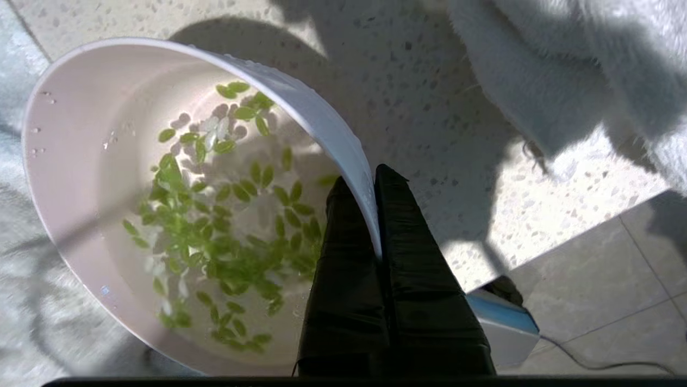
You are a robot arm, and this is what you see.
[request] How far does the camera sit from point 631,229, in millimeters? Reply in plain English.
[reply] Point 631,229 sits about 1122 mm away.
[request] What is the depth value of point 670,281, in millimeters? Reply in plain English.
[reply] I'd estimate 1171 mm.
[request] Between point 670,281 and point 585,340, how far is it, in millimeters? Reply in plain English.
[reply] That's roughly 346 mm.
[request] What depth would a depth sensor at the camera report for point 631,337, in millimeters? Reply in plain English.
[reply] I'd estimate 1259 mm.
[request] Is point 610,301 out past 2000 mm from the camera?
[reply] No
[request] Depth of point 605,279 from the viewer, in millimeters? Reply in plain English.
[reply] Maybe 1193 mm.
